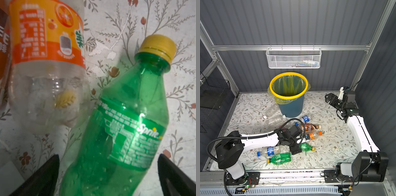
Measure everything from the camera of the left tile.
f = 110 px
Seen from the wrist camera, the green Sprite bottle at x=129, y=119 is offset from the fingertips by 15 mm right.
